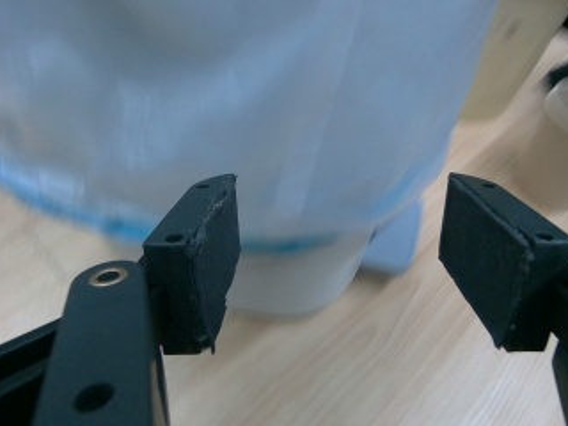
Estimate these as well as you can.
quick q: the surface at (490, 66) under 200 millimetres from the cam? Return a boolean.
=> False
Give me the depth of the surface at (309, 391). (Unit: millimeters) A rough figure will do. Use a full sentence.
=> From the viewpoint of this photo, the surface at (309, 391) is 216 millimetres away.
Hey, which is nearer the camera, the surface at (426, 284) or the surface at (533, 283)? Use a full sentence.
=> Of the surface at (426, 284) and the surface at (533, 283), nearest the camera position is the surface at (533, 283).
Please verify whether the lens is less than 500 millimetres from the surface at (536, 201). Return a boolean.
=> True
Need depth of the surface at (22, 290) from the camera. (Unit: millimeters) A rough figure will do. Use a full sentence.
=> The surface at (22, 290) is at a depth of 254 millimetres.
